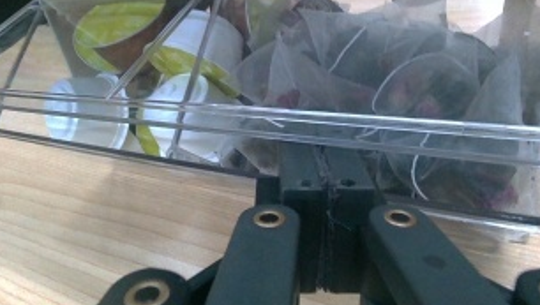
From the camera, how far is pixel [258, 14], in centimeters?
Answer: around 19.1 cm
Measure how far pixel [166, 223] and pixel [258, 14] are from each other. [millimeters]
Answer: around 133 mm
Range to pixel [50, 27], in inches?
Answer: around 9.1 in
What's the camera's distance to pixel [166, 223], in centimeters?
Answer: around 23.5 cm
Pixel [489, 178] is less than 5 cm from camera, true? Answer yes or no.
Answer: no
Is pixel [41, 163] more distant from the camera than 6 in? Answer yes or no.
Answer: yes
